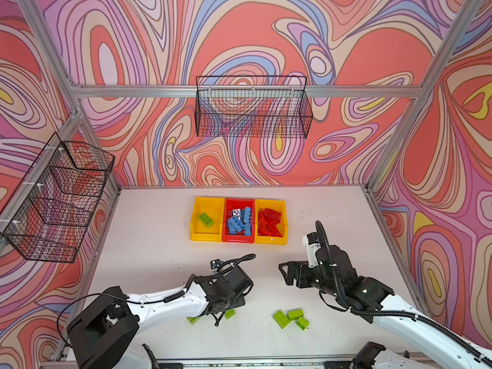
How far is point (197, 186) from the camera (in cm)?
127.5
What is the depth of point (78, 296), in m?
0.95
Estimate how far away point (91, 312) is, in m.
0.46
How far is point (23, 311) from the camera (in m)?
0.72
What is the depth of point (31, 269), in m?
0.75
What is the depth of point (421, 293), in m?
0.96
